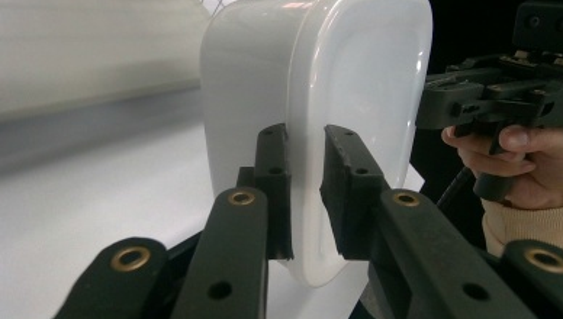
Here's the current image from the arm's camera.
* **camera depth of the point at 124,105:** 291 millimetres
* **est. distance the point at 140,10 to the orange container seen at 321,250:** No orange container in view
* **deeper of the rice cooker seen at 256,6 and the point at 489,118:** Not in the image
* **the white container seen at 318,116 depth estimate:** 118 millimetres
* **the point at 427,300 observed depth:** 52 millimetres
